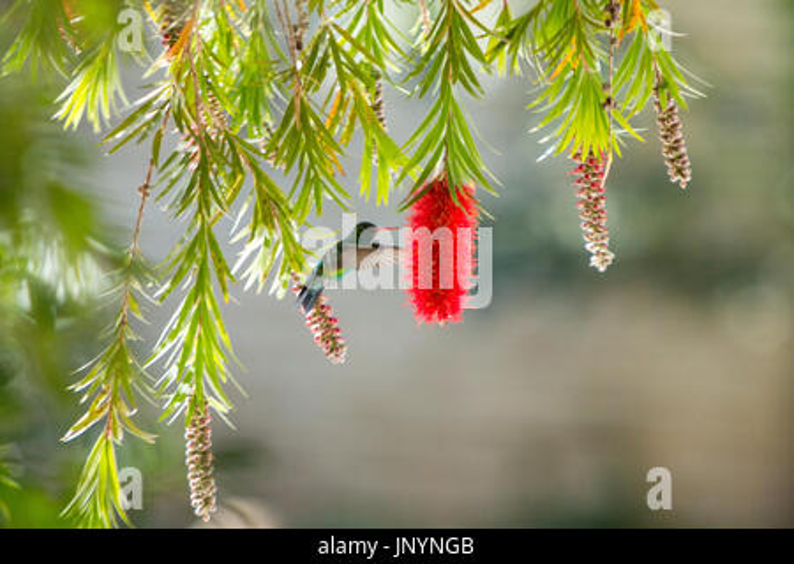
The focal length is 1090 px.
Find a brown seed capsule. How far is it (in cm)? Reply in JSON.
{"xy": [593, 208], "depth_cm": 76.5}
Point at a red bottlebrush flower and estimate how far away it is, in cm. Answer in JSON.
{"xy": [441, 252], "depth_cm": 74.7}
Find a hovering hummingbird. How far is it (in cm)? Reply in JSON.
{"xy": [348, 261], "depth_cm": 82.0}
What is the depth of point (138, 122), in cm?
79.9
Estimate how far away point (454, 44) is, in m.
0.780
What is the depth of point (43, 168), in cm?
65.3
